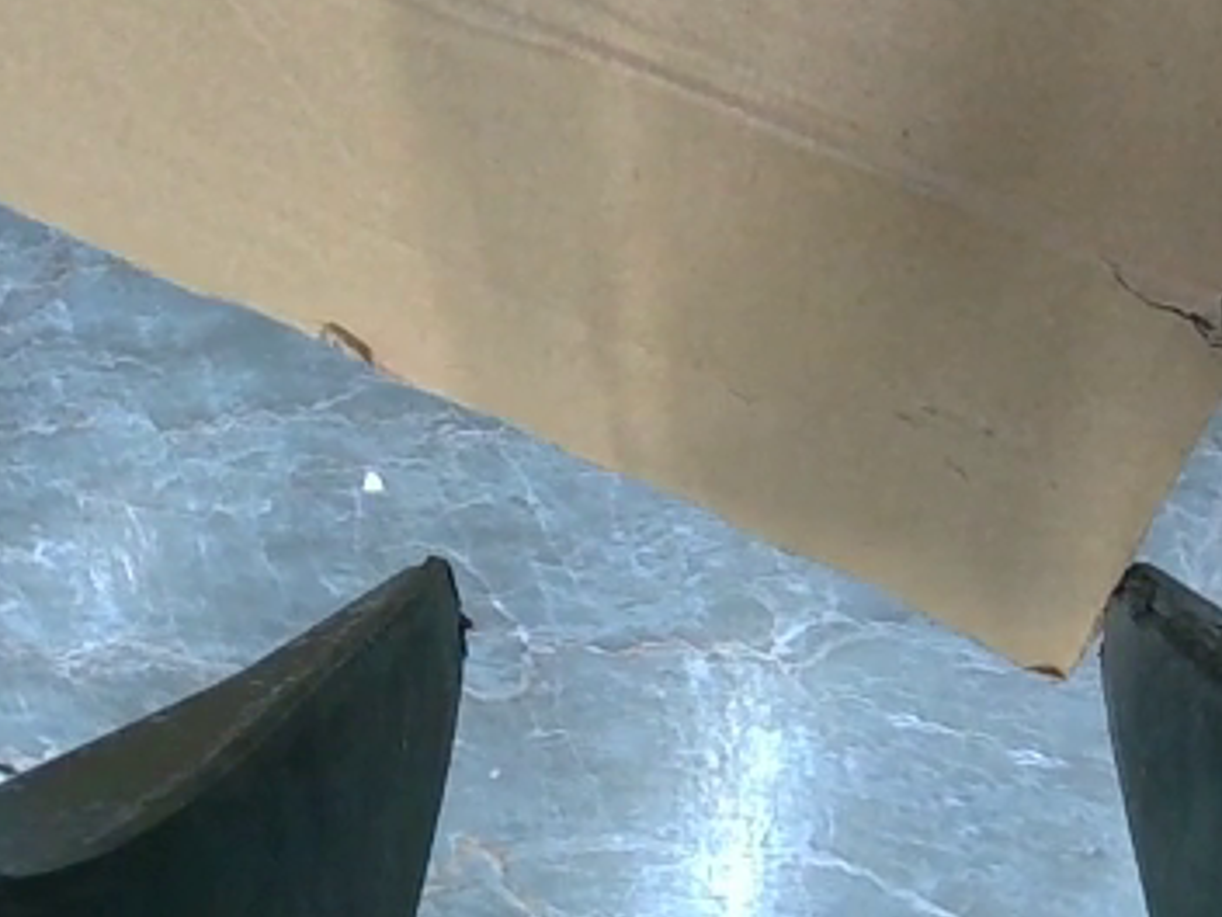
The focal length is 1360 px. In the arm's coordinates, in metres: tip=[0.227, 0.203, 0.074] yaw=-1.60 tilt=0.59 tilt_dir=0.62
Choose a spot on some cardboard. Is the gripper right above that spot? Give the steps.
Cardboard: pixel (810, 60)
Going straight down, the gripper lands at: (939, 396)
Offset right in the image ≈ 0.002 m
Offset up in the image ≈ 0.058 m
Image right, in the arm's axes = (cos(yaw), sin(yaw)) = (cos(-1.60), sin(-1.60)) = (-0.029, -1.000)
Image up, in the arm's axes = (-sin(yaw), cos(yaw)) = (1.000, -0.029)
Move = offset right * image right + offset up * image up = 0.002 * (-0.029, -1.000) + 0.058 * (1.000, -0.029) = (0.058, -0.004) m
New position = tip + move = (0.227, 0.203) + (0.058, -0.004) = (0.285, 0.199) m
Distance to move = sqrt(0.058^2 + (-0.004)^2) = 0.058 m
Lined up (within 0.02 m)? 0.058 >= 0.02, so no
